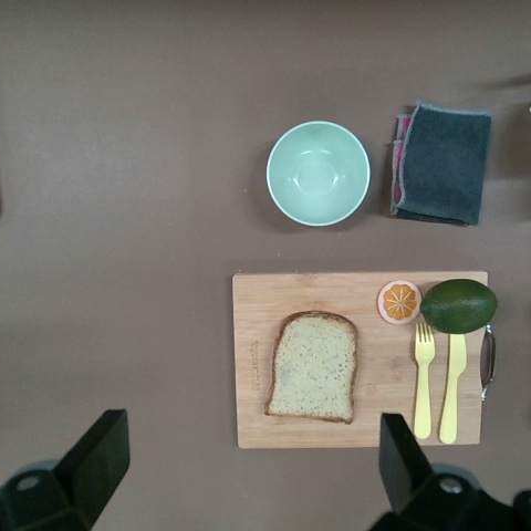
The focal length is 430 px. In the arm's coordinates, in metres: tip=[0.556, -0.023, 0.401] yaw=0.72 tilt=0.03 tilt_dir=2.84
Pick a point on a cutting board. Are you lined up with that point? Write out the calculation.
Cutting board: pixel (360, 360)
Going straight down, the gripper lands at: (279, 286)
Error right in the picture ≈ 0.104 m
Error up in the picture ≈ -0.101 m
Picture right, in the arm's axes = (cos(yaw), sin(yaw)) = (cos(0.72), sin(0.72)) = (0.752, 0.659)
Picture up, in the arm's axes = (-sin(yaw), cos(yaw)) = (-0.659, 0.752)
Move = error right × picture right + error up × picture up = 0.104 × (0.752, 0.659) + (-0.101) × (-0.659, 0.752) = (0.145, -0.007) m
Target = tip + move = (0.556, -0.023) + (0.145, -0.007) = (0.701, -0.030) m
Distance to move = √(0.145² + (-0.007)²) = 0.145 m
Lined up (within 0.02 m)? 0.145 ≥ 0.02, so no
